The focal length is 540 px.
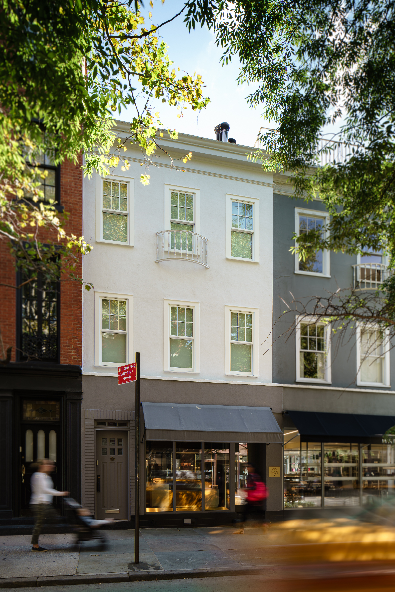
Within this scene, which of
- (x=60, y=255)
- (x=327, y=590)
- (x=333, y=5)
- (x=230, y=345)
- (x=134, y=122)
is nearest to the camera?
(x=327, y=590)

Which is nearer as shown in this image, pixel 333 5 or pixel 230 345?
pixel 333 5

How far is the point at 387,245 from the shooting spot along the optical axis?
11.5 meters

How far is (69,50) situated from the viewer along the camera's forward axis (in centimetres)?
793

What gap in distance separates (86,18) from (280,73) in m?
3.51

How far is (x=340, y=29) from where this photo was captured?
339 inches

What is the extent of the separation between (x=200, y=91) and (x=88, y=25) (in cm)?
236

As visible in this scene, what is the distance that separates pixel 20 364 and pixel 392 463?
12.2m

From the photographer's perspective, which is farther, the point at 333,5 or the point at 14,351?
the point at 14,351

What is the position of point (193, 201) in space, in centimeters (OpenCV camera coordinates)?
(-11, -284, 1634)

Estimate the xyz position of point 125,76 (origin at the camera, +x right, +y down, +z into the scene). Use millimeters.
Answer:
(-1286, -3927, 9703)

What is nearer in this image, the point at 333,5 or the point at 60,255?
the point at 333,5

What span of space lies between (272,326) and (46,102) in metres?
10.4

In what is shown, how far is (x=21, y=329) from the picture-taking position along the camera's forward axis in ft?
43.6

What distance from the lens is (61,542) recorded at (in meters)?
11.7

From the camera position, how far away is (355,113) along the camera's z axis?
886 cm

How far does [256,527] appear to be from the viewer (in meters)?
14.5

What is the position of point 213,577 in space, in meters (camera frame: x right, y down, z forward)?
(0.27, 4.87, 9.36)

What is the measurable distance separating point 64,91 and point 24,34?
3.46 ft

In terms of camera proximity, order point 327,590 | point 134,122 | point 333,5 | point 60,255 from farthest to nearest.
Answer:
1. point 60,255
2. point 134,122
3. point 333,5
4. point 327,590

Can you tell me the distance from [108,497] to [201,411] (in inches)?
130

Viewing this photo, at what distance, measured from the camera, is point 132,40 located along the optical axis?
32.9 feet

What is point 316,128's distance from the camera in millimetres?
9406
